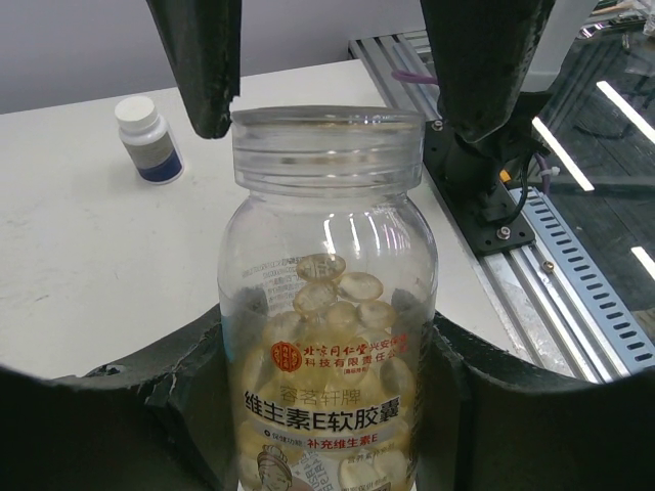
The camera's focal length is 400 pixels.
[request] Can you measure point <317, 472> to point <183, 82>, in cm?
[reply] ~7.9 centimetres
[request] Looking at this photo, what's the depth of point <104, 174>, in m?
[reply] ~0.462 metres
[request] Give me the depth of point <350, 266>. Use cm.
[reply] ~7.1 centimetres
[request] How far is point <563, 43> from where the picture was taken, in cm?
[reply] ~30.2 centimetres
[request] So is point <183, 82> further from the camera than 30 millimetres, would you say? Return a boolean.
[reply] true
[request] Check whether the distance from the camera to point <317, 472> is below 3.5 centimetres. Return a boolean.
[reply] false
